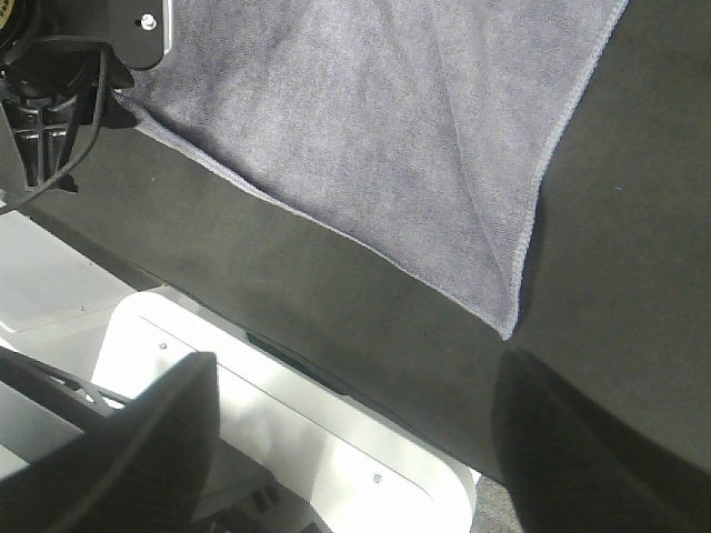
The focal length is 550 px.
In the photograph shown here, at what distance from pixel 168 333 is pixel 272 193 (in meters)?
0.376

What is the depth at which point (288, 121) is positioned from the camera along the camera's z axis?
37.9cm

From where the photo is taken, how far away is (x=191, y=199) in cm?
41.3

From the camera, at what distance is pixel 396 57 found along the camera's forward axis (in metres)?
0.348

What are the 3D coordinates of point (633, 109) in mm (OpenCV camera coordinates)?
(152, -75, 306)

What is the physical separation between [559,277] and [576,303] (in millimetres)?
18

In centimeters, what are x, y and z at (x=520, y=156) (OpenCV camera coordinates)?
(9.7, -5.3, 32.8)

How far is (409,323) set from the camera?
0.364 metres

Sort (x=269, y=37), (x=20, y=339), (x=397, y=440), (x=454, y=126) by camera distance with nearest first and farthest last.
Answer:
1. (x=454, y=126)
2. (x=269, y=37)
3. (x=397, y=440)
4. (x=20, y=339)

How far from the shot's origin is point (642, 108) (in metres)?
0.304

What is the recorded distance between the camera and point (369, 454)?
586mm

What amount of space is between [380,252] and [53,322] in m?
0.930

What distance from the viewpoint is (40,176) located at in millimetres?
310

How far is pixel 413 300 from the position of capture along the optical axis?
0.361 meters

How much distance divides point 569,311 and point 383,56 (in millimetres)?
193

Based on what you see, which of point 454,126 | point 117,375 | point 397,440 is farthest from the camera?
point 117,375

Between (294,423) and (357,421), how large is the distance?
0.072 metres

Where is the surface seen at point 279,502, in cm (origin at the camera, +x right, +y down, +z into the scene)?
(-7.7, 26.0, 56.6)

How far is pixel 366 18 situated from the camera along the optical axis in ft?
1.155

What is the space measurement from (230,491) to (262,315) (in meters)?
0.226

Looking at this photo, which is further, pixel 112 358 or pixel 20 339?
pixel 20 339

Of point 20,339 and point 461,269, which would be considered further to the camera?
point 20,339

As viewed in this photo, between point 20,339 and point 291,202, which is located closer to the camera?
point 291,202
